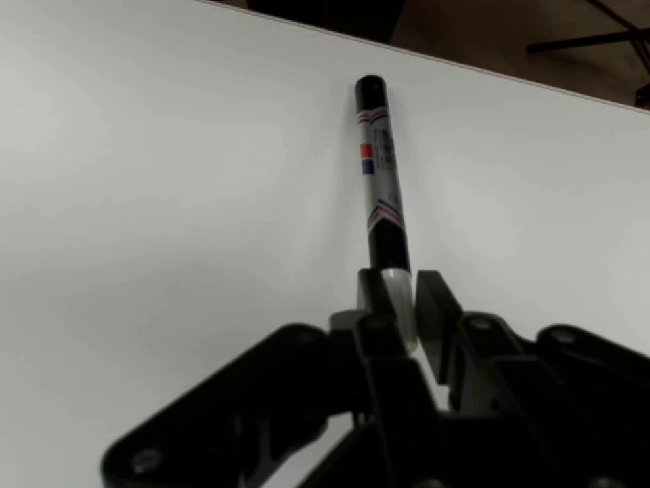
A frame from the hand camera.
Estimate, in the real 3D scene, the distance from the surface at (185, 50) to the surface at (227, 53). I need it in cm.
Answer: 2.2 cm
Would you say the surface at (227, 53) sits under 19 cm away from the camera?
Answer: no
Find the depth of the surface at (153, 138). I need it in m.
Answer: 0.254 m
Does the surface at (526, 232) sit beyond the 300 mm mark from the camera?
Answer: no
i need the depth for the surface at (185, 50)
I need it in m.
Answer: 0.257 m
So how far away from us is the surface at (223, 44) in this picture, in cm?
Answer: 25.8 cm
